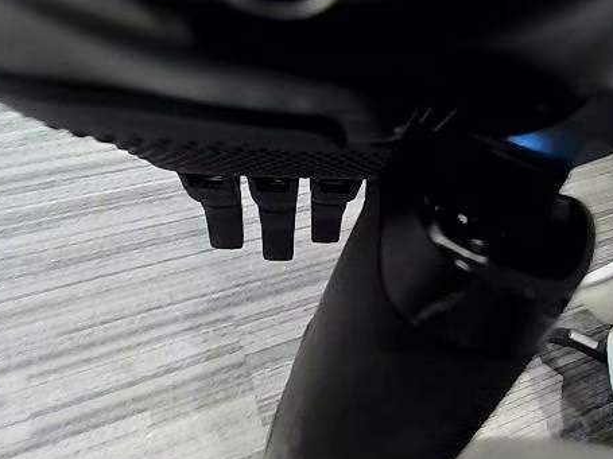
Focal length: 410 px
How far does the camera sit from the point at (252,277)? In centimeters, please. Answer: 59.1 cm
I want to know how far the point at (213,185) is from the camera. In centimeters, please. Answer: 12.0 cm
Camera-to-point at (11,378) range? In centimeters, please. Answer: 50.0 cm
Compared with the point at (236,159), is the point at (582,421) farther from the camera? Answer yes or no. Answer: yes
